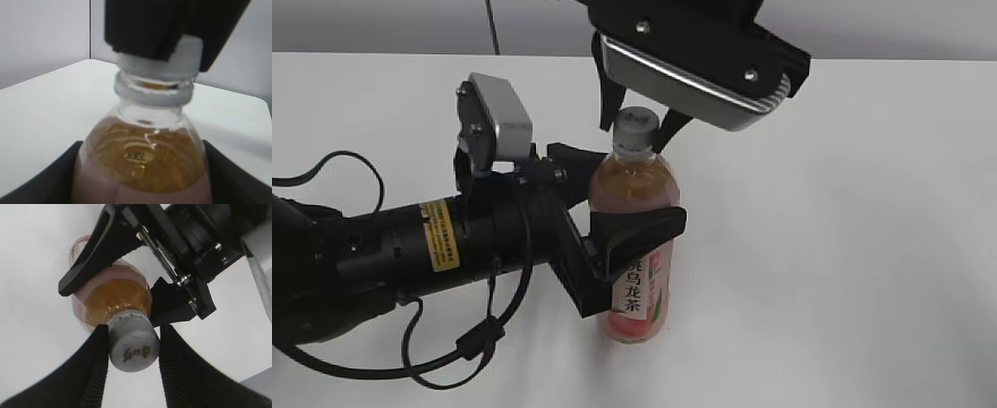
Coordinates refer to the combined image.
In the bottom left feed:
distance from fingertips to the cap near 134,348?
~0.010 meters
